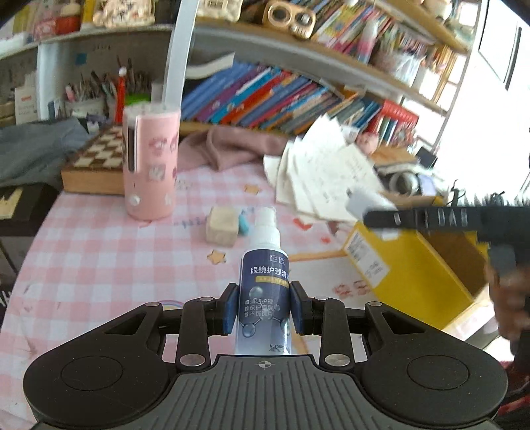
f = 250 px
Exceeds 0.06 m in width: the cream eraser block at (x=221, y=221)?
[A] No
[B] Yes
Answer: A
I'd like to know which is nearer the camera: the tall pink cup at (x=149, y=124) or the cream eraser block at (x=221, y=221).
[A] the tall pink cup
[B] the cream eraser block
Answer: A
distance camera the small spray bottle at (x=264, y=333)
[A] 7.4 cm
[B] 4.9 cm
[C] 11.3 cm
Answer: C
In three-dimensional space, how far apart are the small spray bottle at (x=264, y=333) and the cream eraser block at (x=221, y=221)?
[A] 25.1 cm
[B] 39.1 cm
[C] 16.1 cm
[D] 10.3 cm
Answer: A
